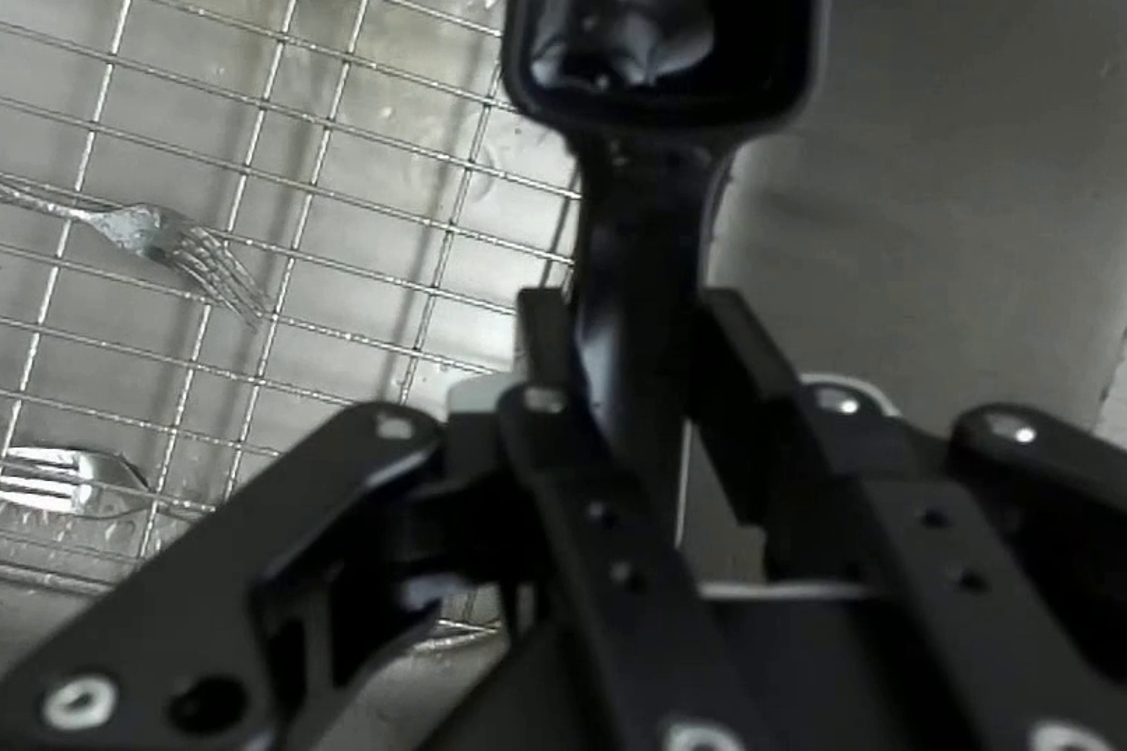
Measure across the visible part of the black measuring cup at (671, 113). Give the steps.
Physical span ~ 3.9 cm
Opposite edges: (509, 94), (778, 126)
Span in the image = sqrt((778 - 509)**2 + (126 - 94)**2) = 271 px
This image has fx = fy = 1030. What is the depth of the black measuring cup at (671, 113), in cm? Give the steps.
Distance = focal length * physical span / span in the image = 1030 * 3.9 / 271 = 14.8 cm
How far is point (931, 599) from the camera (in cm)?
8.6
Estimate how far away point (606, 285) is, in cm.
15.6
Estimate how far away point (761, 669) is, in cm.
8.7
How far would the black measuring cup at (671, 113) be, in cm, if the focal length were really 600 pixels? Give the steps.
Distance = focal length * physical span / span in the image = 600 * 3.9 / 271 = 8.6 cm
